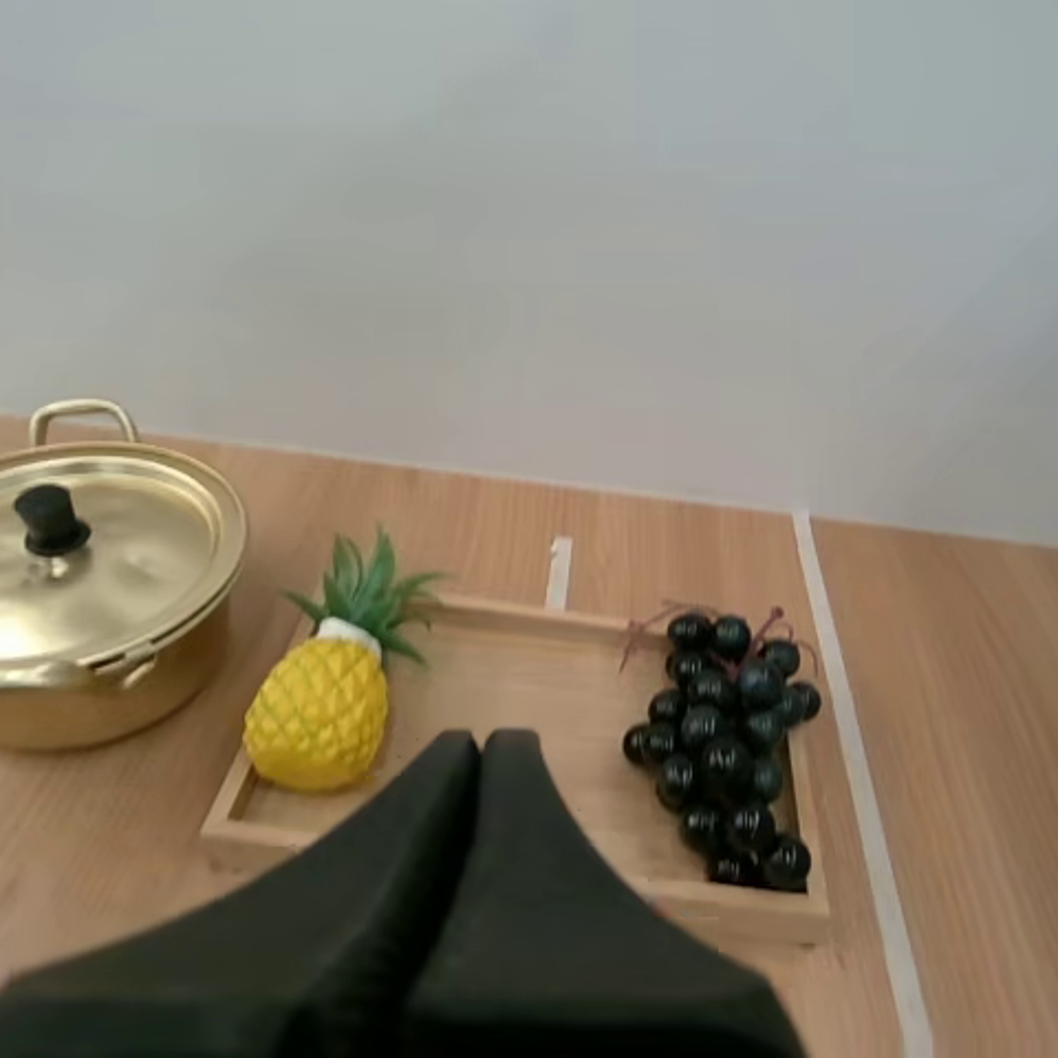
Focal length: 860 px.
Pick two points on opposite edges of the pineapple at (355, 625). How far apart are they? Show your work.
Physical span ≈ 12.4 cm
Edge pixels: (300, 788), (386, 536)
Apparent span = √((386 − 300)² + (788 − 536)²) = 266 px
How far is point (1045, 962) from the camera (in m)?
0.368
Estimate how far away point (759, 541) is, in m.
0.579
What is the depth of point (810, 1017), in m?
0.339
